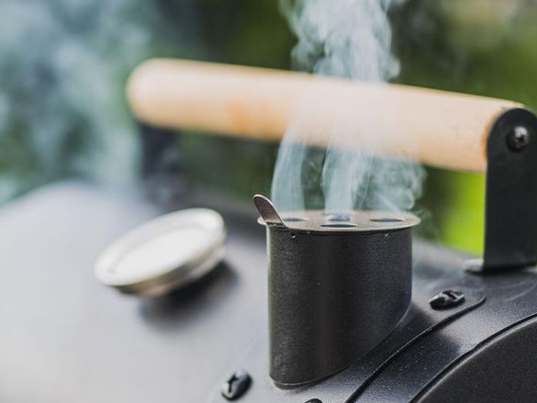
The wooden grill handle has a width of 2 cm.
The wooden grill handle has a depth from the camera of 61 cm.
